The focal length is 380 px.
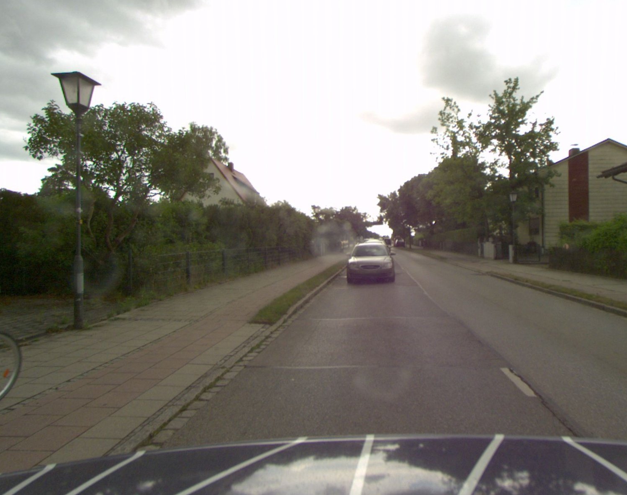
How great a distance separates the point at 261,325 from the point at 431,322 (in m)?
3.31

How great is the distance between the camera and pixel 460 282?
13.5 meters

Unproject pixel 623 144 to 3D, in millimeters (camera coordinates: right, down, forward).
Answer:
(22744, -7550, 24822)

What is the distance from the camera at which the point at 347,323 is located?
25.0 ft

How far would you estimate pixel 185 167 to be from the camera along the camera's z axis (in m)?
9.07

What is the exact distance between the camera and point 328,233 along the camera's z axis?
40.6 meters

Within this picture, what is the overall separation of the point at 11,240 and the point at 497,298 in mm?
12203

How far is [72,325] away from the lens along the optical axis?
7.84 meters

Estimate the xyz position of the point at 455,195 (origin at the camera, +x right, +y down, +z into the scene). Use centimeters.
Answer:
(998, -361, 2538)

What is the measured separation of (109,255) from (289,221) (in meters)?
14.4

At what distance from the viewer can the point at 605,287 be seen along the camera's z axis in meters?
10.3

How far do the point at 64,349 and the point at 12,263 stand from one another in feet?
17.6

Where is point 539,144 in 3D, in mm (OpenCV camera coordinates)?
(15970, -7228, 24690)

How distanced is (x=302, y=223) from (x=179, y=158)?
15764 mm

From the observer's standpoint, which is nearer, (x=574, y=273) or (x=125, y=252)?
(x=125, y=252)

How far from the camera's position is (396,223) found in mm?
70724

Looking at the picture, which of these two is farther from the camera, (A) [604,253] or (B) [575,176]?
(B) [575,176]

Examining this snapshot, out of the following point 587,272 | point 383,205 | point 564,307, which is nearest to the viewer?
point 564,307

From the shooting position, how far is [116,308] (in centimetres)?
931

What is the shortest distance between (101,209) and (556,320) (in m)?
11.9

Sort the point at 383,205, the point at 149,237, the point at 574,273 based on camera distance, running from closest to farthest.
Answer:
the point at 149,237
the point at 574,273
the point at 383,205

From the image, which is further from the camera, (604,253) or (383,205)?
(383,205)

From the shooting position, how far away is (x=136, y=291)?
10.1m
